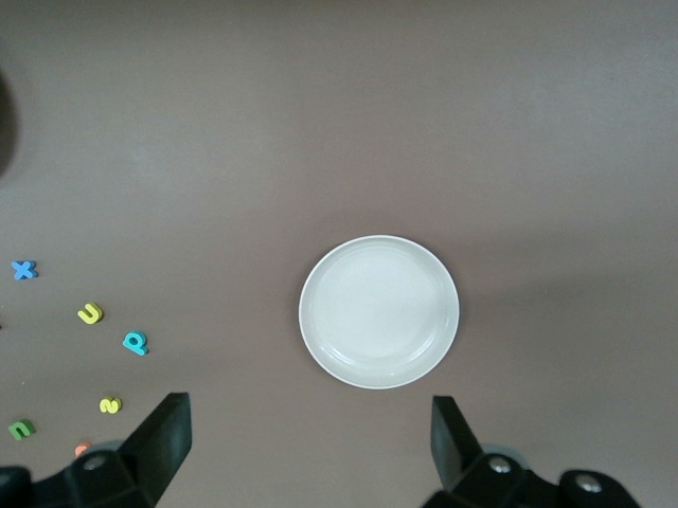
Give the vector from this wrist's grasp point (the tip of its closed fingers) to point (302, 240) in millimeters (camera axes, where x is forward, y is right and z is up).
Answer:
(354, -39, 79)

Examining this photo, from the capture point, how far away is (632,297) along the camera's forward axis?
52.3 cm

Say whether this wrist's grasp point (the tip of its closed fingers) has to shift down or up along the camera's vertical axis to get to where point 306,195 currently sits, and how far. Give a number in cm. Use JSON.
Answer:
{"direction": "up", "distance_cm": 13.5}

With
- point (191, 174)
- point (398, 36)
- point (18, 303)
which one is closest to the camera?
point (398, 36)

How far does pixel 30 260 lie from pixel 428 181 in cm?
52.2

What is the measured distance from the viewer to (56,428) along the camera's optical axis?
570 mm

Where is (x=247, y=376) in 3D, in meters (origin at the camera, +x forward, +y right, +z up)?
(0.552, -0.127, -0.163)

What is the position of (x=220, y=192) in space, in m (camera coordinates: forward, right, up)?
(0.510, -0.150, 0.079)

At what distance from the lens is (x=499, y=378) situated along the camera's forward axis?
1.790 feet

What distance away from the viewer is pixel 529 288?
52.4 centimetres

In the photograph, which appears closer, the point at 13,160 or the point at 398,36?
the point at 398,36

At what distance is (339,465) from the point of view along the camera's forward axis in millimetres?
573

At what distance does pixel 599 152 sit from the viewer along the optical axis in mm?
494

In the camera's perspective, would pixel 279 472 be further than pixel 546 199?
Yes

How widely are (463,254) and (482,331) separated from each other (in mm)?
107

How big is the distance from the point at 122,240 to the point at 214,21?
0.956 feet

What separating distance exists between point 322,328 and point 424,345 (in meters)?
0.134

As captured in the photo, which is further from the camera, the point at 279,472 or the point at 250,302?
the point at 279,472

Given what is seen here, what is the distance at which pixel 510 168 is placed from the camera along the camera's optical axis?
1.637ft

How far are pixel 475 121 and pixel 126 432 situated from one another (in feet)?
2.043

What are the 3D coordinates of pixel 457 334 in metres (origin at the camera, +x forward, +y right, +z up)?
(0.536, 0.151, -0.104)

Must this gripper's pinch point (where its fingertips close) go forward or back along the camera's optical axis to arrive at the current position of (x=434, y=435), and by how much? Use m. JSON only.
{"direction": "back", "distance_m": 0.024}

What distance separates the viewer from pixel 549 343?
53.6cm

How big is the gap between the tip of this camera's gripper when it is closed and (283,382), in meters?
0.410

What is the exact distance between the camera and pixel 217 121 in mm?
495

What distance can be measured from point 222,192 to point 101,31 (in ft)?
0.767

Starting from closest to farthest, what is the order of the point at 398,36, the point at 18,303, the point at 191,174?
the point at 398,36
the point at 191,174
the point at 18,303
